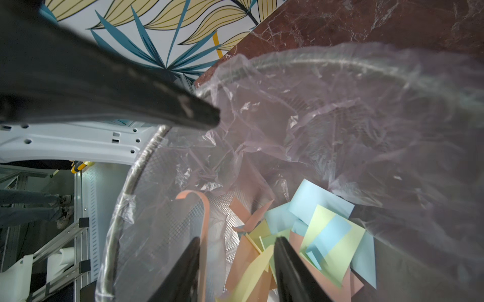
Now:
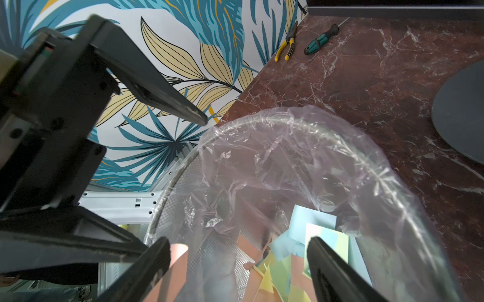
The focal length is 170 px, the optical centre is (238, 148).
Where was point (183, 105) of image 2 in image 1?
moved
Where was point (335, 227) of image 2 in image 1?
[349, 217]
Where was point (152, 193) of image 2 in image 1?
[134, 129]
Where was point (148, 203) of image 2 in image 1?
[129, 141]
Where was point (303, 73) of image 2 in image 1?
[346, 15]
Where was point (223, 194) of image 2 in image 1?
[229, 155]
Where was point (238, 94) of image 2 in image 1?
[253, 25]
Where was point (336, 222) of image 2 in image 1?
[352, 212]
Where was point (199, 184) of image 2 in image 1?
[201, 138]
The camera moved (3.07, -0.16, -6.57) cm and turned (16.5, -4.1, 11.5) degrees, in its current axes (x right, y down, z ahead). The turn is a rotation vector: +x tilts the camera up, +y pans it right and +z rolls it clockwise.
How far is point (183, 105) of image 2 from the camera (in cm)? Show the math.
Same point in image 1: it moved, so can't triangulate
Depth ≈ 12.3 cm
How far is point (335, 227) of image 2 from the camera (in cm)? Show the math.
Same point in image 1: (349, 217)
Lens distortion: small
With the camera's turn undone = (349, 217) rotated by (-16.5, 4.1, -11.5) degrees = (408, 257)
Disparity in x = 408 - 335 = 73 px
Pixels from centre = 408 - 238 = 170 px
Depth = (focal length · move right - pixels from centre · move ahead) / disparity = (170 · 3.07 - 170 · (-6.57)) / 73 = (521.9 - (-1116.9)) / 73 = 1638.8 / 73 = 22.4 cm
